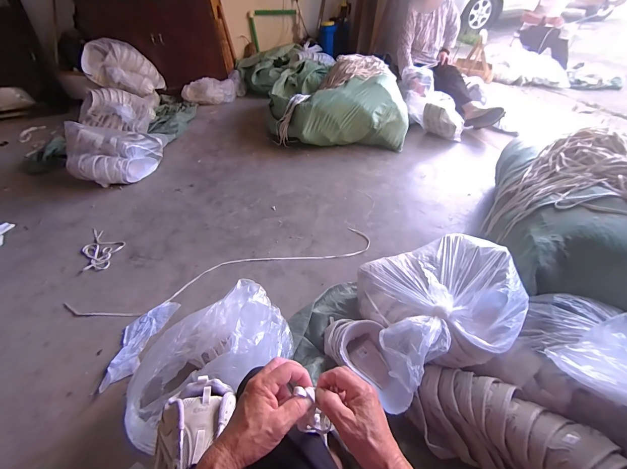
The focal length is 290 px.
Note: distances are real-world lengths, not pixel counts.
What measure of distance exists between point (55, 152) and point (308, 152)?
166.0 centimetres

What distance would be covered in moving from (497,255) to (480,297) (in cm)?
14.0

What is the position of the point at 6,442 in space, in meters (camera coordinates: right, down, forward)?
(-0.839, 0.568, 0.780)

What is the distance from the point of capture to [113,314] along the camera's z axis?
3.427 ft

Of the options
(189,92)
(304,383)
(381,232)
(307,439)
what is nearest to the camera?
(304,383)

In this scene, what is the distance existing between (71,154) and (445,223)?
2.022 meters

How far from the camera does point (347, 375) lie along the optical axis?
0.357 metres

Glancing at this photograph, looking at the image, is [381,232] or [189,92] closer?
[381,232]

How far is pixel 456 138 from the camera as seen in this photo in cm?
180.4

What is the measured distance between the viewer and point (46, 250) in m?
1.270

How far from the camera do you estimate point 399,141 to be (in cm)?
173.9

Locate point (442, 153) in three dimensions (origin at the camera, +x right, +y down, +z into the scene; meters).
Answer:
(0.836, -0.525, 1.854)

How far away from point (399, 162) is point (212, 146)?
123.0 centimetres

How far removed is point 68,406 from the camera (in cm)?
83.3

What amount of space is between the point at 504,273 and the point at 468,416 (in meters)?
0.346

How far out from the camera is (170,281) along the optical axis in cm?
114.8

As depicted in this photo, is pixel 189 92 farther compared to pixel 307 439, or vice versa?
pixel 189 92

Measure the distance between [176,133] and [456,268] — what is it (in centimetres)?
199.1

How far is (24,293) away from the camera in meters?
1.123

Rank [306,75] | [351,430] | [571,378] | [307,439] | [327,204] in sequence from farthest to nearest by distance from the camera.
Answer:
[306,75], [327,204], [571,378], [307,439], [351,430]

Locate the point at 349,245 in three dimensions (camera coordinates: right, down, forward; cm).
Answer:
(15.6, 4.9, 123.5)

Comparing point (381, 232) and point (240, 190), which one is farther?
point (240, 190)

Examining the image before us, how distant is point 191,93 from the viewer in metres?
2.447
